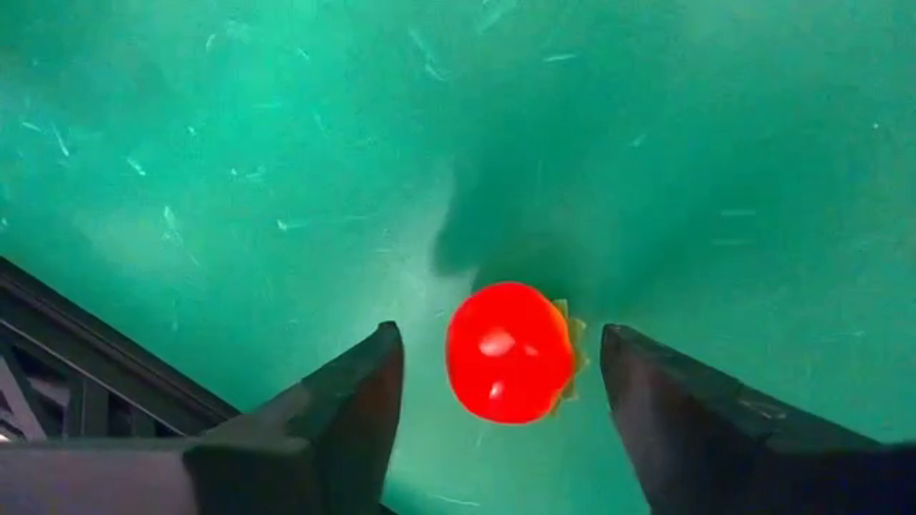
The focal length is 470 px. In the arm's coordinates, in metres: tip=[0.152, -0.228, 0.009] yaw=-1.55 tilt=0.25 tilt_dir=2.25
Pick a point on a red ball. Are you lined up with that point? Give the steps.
Red ball: at (504, 351)
Going straight down, the gripper lands at: (504, 342)
Gap right in the picture ≈ 0.001 m
Gap up in the picture ≈ 0.008 m
Picture right, in the arm's axes = (cos(yaw), sin(yaw)) = (cos(-1.55), sin(-1.55)) = (0.021, -1.000)
Picture up, in the arm's axes = (-sin(yaw), cos(yaw)) = (1.000, 0.021)
Move = gap right × picture right + gap up × picture up = 0.001 × (0.021, -1.000) + 0.008 × (1.000, 0.021) = (0.008, -0.001) m
Target = tip + move = (0.152, -0.228) + (0.008, -0.001) = (0.160, -0.229) m
Length of the move = √(0.008² + (-0.001)²) = 0.008 m
Lined up (within 0.02 m)? 0.008 < 0.02, so yes
